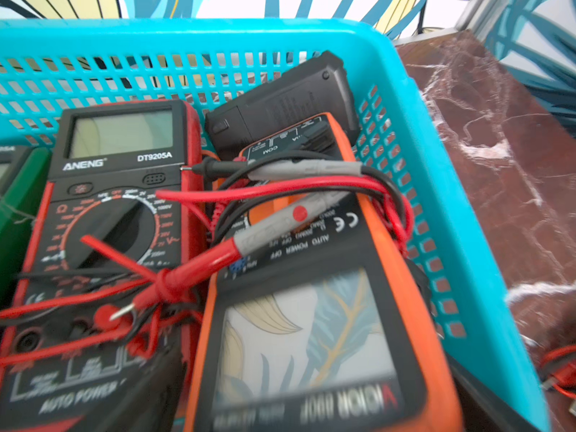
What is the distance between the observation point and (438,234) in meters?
0.130

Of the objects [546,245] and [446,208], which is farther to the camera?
[546,245]

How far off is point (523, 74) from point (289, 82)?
0.439 metres

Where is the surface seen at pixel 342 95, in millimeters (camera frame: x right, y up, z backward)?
(40, 81, -172)

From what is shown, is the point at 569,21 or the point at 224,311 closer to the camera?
the point at 224,311

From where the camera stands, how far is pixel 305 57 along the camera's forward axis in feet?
0.644

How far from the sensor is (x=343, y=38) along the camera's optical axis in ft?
0.606

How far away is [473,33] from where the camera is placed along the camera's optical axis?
0.397 metres

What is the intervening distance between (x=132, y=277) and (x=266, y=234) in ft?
0.241

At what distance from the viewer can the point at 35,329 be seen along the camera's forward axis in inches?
4.39

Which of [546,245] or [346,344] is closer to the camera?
[346,344]

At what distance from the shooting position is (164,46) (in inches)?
6.97

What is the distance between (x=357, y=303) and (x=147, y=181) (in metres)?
0.140

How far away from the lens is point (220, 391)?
7.9 cm

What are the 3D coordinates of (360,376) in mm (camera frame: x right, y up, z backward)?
(20, -41, -66)

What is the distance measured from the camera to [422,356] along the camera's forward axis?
0.206ft

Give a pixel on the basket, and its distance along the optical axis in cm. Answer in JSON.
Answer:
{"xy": [459, 187], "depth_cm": 13.2}

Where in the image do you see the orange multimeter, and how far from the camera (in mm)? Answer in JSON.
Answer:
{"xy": [310, 299], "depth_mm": 84}

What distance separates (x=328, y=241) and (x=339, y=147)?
0.058m
